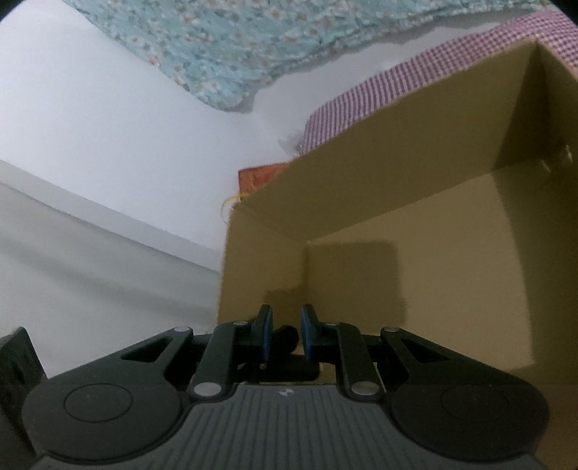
Query: Estimate the camera's range to the point at (453, 130).
A. 29.2 centimetres
B. 14.6 centimetres
C. 58.5 centimetres
Result: B. 14.6 centimetres
Query: Can you measure the point at (305, 225) to the point at (454, 110)?
A. 4.1 centimetres
B. 1.9 centimetres
C. 8.7 centimetres
D. 18.8 centimetres
Result: D. 18.8 centimetres
Query: Farther one, the point at (346, 270) or the point at (454, 110)?
A. the point at (346, 270)
B. the point at (454, 110)
Result: A. the point at (346, 270)
Query: Which is closest to the camera between the point at (193, 165) and the point at (287, 310)?
A. the point at (287, 310)
B. the point at (193, 165)
Result: A. the point at (287, 310)
